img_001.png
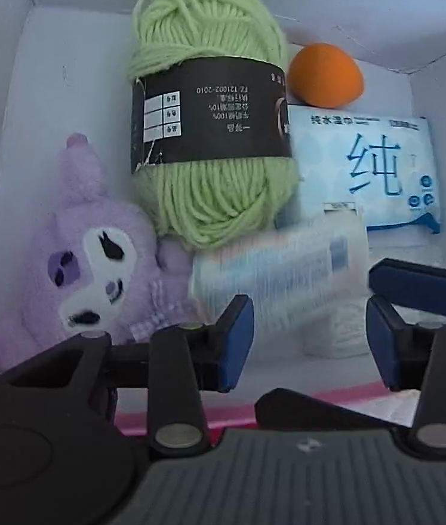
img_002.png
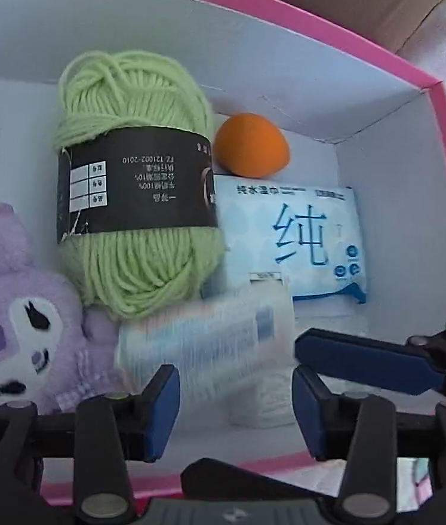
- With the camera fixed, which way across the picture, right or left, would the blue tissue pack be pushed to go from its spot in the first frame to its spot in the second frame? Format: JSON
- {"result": "left"}
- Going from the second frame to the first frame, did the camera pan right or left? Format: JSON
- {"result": "left"}
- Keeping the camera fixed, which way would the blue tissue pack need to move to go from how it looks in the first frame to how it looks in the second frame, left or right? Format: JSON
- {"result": "left"}
